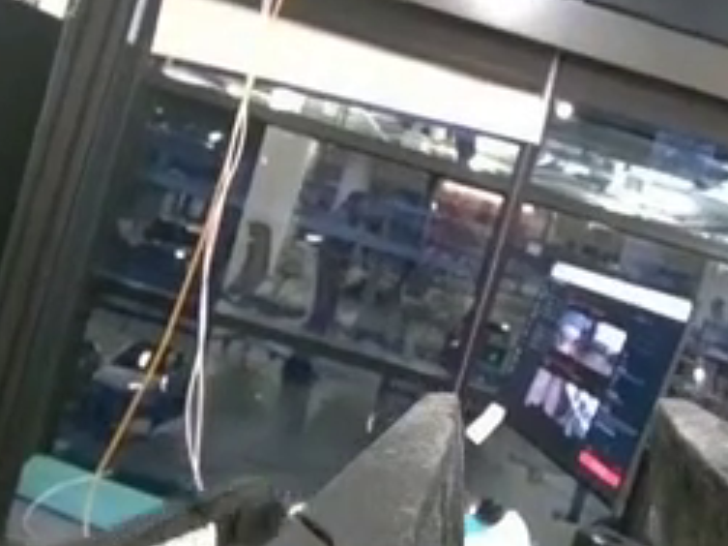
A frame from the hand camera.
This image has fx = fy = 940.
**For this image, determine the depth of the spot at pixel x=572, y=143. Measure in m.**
3.8

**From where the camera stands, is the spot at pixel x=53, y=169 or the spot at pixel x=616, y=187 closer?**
spot at pixel x=53, y=169

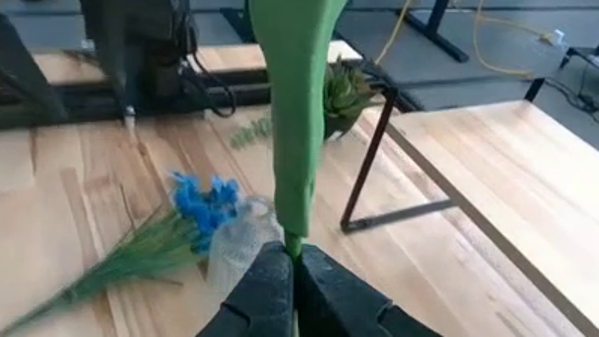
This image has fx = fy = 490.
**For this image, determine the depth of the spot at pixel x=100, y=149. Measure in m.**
0.6

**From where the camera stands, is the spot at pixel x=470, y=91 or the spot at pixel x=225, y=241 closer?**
spot at pixel x=225, y=241

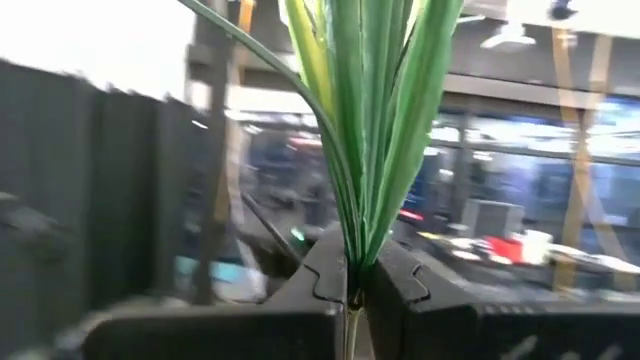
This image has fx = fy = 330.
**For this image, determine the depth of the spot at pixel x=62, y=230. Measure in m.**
2.0

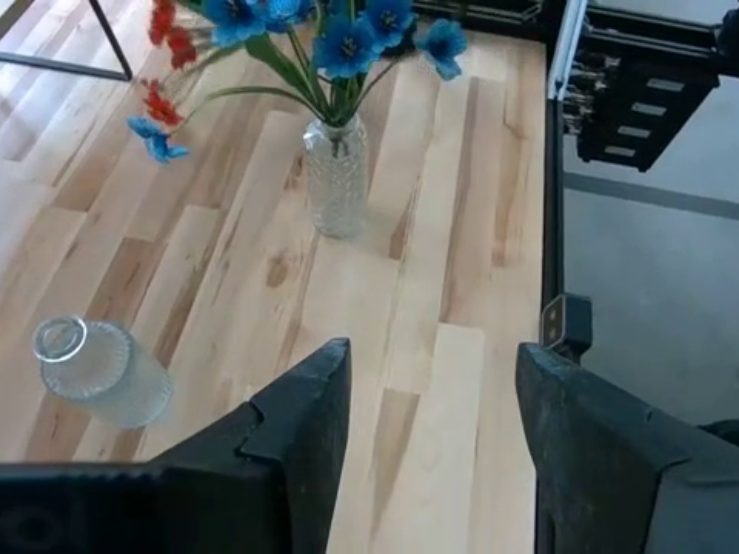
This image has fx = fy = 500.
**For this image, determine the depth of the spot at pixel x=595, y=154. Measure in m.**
0.8

